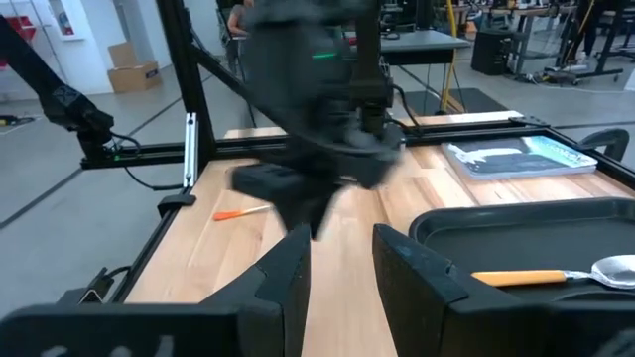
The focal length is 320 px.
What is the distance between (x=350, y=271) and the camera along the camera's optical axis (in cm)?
39.1

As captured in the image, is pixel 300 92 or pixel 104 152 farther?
pixel 104 152

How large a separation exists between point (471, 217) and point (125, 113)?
4.083 metres

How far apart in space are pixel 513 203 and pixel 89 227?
87.04 inches

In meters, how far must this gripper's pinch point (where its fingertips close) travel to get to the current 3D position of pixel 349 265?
0.304

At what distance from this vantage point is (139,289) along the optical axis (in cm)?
38.8

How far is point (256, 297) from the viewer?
0.200ft

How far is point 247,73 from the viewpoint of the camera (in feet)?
0.722

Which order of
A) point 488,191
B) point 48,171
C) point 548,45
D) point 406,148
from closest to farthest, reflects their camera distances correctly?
1. point 488,191
2. point 406,148
3. point 48,171
4. point 548,45

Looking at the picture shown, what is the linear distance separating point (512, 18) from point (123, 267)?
5255 mm

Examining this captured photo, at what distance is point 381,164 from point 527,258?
24.8cm

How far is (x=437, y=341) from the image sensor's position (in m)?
0.062

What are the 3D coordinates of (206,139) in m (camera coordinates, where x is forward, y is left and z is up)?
(0.669, 0.225, 0.085)

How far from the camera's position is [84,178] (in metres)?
2.511

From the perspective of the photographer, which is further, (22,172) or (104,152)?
(22,172)

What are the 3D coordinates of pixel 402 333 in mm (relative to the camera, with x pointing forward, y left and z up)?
(80, -22, -38)

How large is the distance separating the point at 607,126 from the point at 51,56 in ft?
20.100

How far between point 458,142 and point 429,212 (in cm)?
29.7

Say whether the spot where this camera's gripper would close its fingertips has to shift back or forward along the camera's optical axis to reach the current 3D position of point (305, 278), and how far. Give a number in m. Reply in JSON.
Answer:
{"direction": "back", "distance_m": 0.020}

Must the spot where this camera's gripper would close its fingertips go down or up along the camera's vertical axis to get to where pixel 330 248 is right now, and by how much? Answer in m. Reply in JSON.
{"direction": "down", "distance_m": 0.072}

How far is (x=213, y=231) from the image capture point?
47.8cm

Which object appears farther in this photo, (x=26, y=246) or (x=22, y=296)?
(x=26, y=246)

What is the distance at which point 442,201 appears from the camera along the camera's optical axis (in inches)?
19.84

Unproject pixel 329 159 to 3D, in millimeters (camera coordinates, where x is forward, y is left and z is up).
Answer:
(289, -13, 19)

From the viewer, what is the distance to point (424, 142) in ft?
2.234

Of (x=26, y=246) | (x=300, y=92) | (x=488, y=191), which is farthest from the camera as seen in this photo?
(x=26, y=246)

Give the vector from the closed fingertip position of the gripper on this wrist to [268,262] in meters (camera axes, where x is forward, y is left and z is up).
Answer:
(-0.033, 0.022, -0.001)
